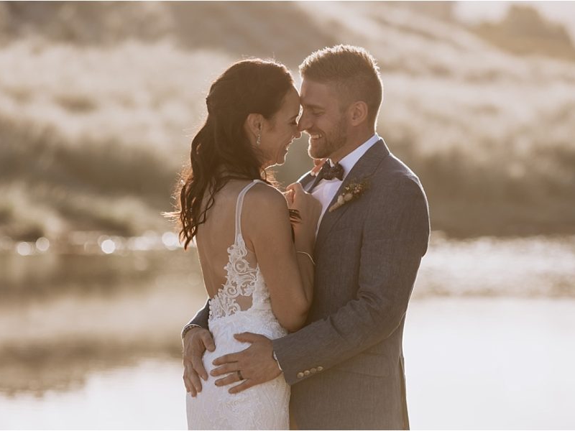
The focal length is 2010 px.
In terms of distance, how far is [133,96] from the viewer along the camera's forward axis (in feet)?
157

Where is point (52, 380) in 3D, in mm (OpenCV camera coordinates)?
(-1833, 1288, 15732)

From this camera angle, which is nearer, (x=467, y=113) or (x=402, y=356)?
(x=402, y=356)

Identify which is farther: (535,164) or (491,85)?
(491,85)

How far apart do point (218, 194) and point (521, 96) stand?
5453 centimetres

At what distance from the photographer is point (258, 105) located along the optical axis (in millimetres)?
7218

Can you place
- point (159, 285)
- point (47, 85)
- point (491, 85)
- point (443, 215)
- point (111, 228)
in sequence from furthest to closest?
1. point (491, 85)
2. point (47, 85)
3. point (443, 215)
4. point (111, 228)
5. point (159, 285)

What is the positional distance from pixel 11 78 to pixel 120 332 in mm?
29039

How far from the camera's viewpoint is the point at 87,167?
125ft

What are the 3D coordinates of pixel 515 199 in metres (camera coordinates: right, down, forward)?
(4.87, -0.35, 42.96)

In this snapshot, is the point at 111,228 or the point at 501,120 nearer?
the point at 111,228

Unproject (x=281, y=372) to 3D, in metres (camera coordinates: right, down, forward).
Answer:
(-0.02, 0.55, 7.06)

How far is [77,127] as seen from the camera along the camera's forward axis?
1600 inches

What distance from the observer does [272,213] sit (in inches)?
275

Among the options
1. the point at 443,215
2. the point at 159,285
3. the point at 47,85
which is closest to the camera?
the point at 159,285

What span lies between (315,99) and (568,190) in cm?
3750

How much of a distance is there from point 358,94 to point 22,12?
56.8 meters

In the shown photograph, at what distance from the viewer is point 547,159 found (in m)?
47.2

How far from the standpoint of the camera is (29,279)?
23.9 metres

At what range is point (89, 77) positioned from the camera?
49.9 meters

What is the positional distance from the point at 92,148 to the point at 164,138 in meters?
1.94

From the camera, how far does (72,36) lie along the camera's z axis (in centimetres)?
6206

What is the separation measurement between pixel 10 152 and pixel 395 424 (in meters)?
30.4
